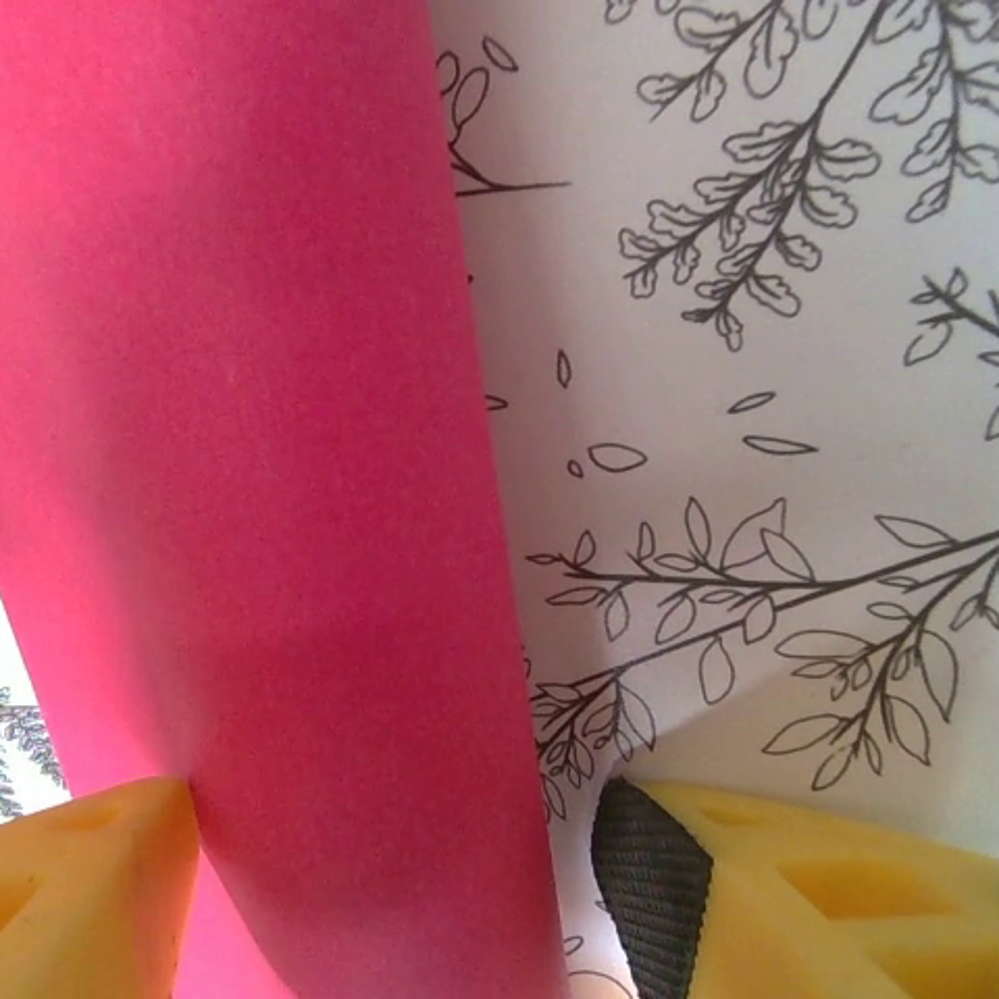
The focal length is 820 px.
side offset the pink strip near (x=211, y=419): Left: 0.7 in.
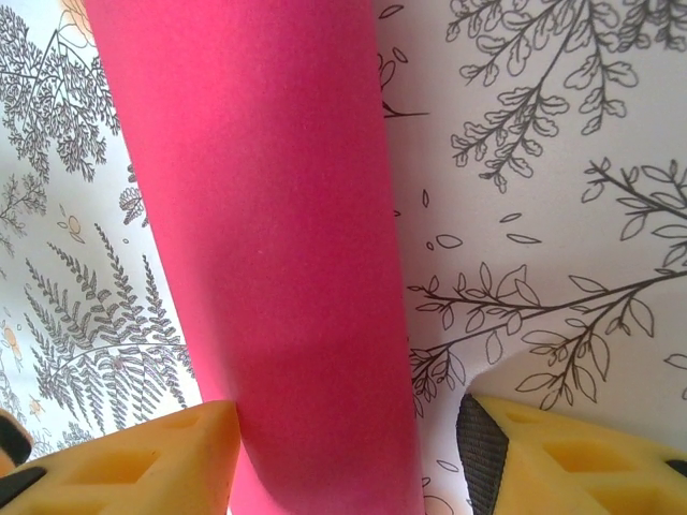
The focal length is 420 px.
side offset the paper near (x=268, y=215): Left: 0.6 in.
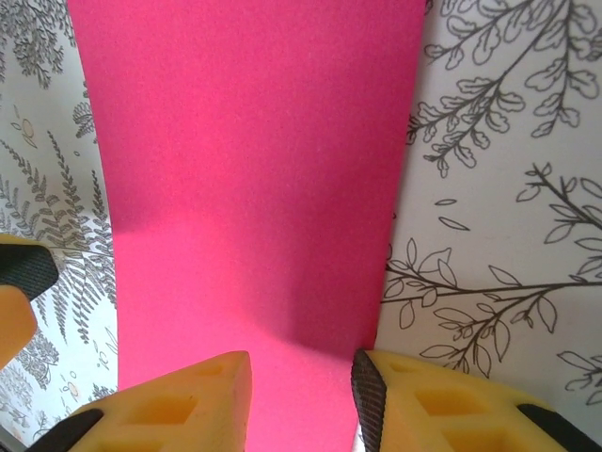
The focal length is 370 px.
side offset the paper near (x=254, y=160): Left: 0.5 in.
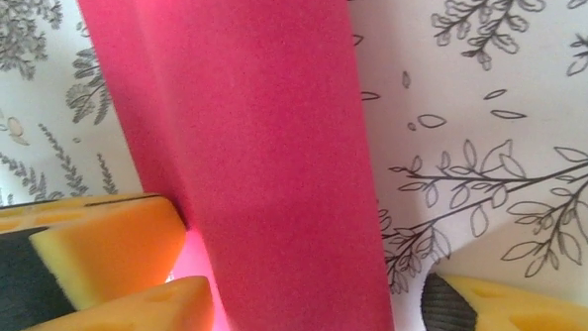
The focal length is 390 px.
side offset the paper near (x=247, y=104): Left: 0.6 in.
